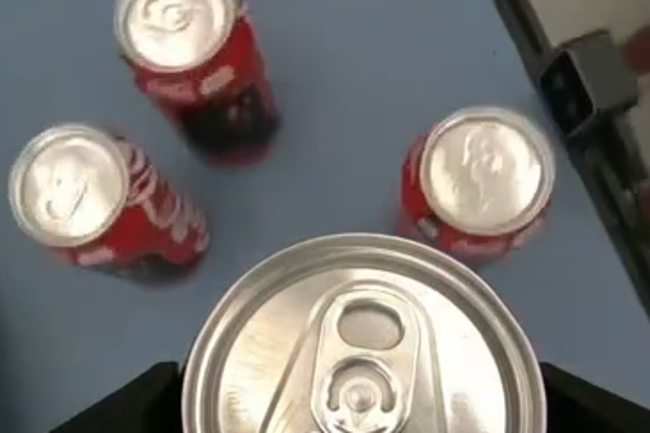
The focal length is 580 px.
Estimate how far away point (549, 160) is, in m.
0.242
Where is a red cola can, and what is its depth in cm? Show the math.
Pixel: (183, 29)
Edge pixels: (138, 83), (256, 46)
Apparent span = sqrt((256 - 138)**2 + (83 - 46)**2) = 124 px
Physical span ~ 5.8 cm
Distance from the camera = focal length * physical span / apparent span = 580 * 5.8 / 124 = 27.1 cm
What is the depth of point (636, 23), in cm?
108.5
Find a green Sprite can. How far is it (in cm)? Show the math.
Pixel: (364, 393)
Edge pixels: (183, 419), (544, 419)
Apparent span = 544 - 183 = 361 px
Physical span ~ 5.7 cm
Distance from the camera = focal length * physical span / apparent span = 580 * 5.7 / 361 = 9.2 cm
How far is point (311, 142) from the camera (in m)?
0.372
